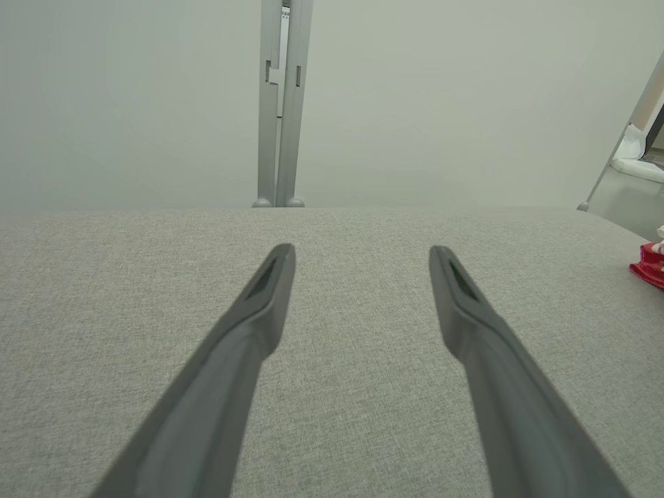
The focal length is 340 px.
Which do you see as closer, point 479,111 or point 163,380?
point 163,380

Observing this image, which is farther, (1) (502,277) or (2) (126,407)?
(1) (502,277)

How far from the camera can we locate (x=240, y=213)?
0.385 m

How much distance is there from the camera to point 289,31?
0.563 metres

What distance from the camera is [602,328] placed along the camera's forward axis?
0.930ft

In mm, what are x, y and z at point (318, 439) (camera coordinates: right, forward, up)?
(-7, 179, -100)

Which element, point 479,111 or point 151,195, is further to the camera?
point 479,111

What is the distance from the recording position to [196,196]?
67.0 cm

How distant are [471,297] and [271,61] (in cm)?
61.5

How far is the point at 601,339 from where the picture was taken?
0.889ft

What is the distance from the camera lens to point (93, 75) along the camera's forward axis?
51.9cm

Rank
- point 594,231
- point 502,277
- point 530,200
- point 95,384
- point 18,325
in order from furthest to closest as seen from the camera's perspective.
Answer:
point 530,200
point 594,231
point 502,277
point 18,325
point 95,384

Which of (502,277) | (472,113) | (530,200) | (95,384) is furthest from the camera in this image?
(530,200)

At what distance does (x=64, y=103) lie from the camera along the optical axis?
0.529 meters

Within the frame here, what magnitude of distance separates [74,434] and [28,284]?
136mm

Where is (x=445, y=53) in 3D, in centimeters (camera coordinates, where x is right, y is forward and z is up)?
(22.6, 64.6, 39.0)

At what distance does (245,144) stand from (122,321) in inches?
19.03

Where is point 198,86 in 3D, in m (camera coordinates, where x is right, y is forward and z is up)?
(-0.224, 0.567, 0.274)

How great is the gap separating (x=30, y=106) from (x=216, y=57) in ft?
0.964

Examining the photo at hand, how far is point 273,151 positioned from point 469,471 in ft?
2.003

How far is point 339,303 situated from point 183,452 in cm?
21.0

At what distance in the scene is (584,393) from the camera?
0.224 metres

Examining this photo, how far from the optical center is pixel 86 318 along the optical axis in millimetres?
225
